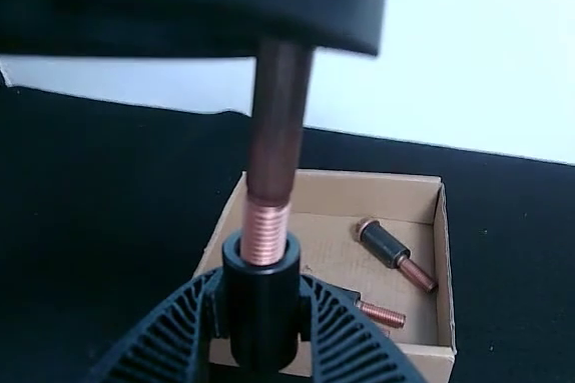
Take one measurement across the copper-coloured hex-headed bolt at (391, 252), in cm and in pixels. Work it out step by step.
Physical span ≈ 7.1 cm
Endpoints: (358, 222), (433, 290)
Span in the image = √((433 - 358)² + (290 - 222)²) = 101 px
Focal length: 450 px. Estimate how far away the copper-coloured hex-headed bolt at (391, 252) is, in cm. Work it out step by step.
Distance from the camera = focal length × physical span / span in the image = 450 × 7.1 / 101 = 31.6 cm
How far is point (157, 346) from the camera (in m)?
0.094
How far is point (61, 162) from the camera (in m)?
0.480
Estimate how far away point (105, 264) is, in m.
0.358
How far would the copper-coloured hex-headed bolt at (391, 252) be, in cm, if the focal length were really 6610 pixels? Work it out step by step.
Distance from the camera = focal length × physical span / span in the image = 6610 × 7.1 / 101 = 464.7 cm
